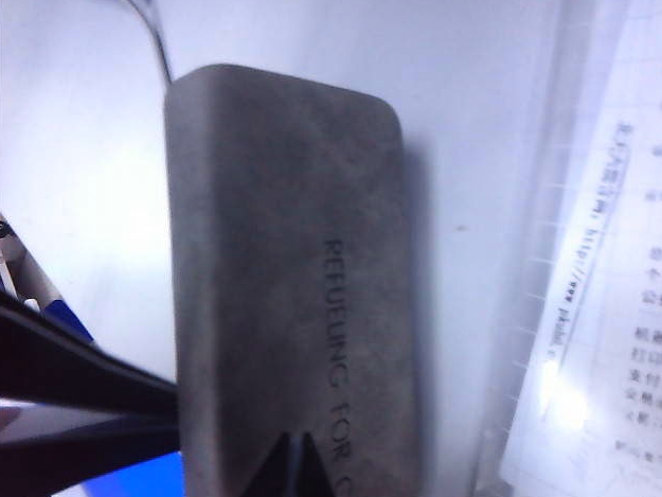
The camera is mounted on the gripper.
1. Which object has the greater depth, the spot at (201, 91) or the spot at (64, 30)?
the spot at (64, 30)
2. Which one is deeper in the image, the spot at (380, 162) or the spot at (460, 245)?
the spot at (460, 245)
3. Find the distance between the spot at (423, 140) and the camera. In centimeters, please.
around 15.5 cm
4. Give an estimate of the distance between the spot at (64, 30) and the spot at (460, 245). In centimeters, please.
around 28.3 cm
